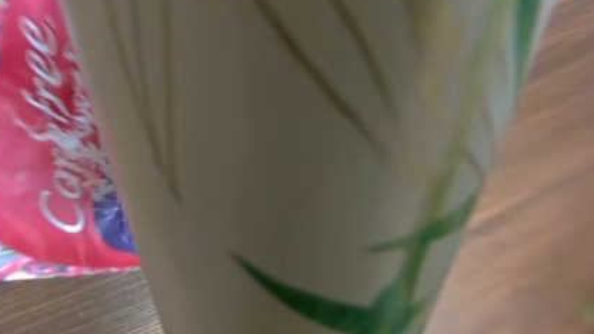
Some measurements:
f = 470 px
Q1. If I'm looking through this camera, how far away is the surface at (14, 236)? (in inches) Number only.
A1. 6.6

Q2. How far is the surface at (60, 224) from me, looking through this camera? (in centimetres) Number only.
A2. 17.0

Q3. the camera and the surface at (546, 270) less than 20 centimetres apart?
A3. No

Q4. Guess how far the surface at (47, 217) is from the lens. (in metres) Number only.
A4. 0.168

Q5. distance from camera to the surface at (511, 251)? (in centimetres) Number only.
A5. 31.6

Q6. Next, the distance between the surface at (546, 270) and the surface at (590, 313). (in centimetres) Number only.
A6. 7.4

